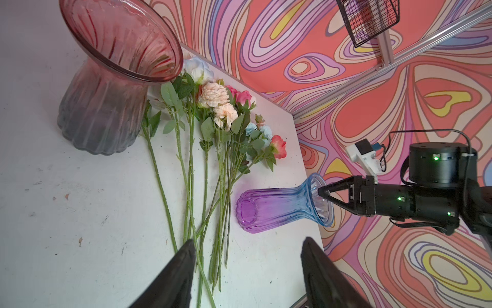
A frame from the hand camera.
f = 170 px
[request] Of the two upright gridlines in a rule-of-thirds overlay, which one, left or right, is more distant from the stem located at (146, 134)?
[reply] right
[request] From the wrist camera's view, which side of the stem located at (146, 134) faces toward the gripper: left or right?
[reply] right
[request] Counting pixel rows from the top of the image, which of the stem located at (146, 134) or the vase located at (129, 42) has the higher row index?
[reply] the stem
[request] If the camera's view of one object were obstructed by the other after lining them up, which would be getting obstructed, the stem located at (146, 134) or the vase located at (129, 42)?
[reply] the stem
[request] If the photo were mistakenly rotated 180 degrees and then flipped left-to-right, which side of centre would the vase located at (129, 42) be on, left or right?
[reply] left
